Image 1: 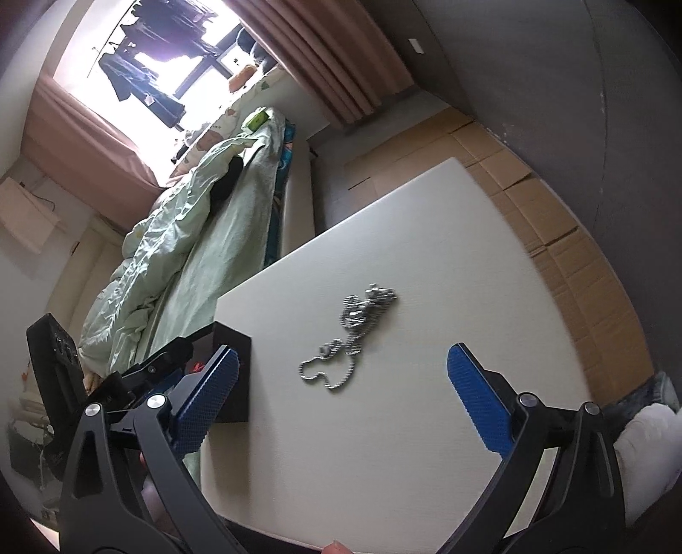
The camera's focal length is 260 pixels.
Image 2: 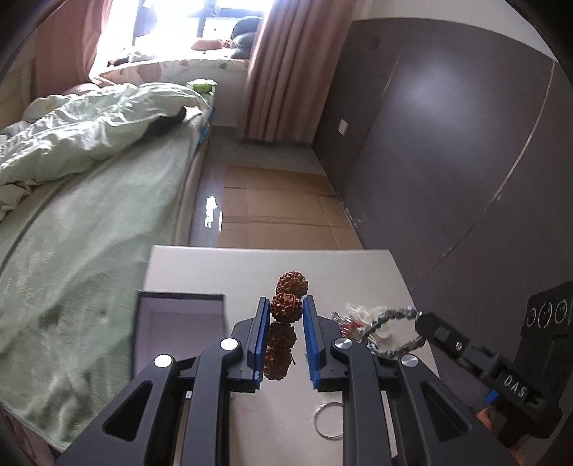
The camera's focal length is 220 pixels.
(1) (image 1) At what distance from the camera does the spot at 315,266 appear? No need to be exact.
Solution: 325 mm
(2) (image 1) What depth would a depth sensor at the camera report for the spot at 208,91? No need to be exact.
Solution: 1892 mm
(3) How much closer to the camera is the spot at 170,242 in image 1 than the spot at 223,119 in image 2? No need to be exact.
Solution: 723 mm
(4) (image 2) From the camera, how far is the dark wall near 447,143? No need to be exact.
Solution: 547 mm
